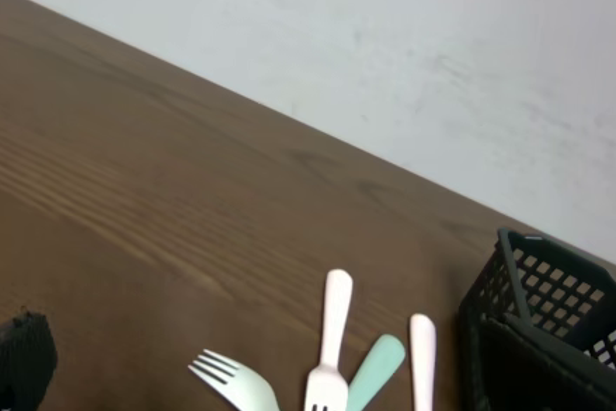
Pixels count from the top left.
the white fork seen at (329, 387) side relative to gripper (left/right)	right
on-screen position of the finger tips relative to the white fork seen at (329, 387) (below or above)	above
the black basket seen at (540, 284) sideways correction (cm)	right by 23.3
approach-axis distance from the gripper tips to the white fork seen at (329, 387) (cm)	13.8
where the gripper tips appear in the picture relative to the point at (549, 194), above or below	below
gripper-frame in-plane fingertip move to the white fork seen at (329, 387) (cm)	right by 4.5, down by 18.5
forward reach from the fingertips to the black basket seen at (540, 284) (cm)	23.0
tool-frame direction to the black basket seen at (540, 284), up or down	down
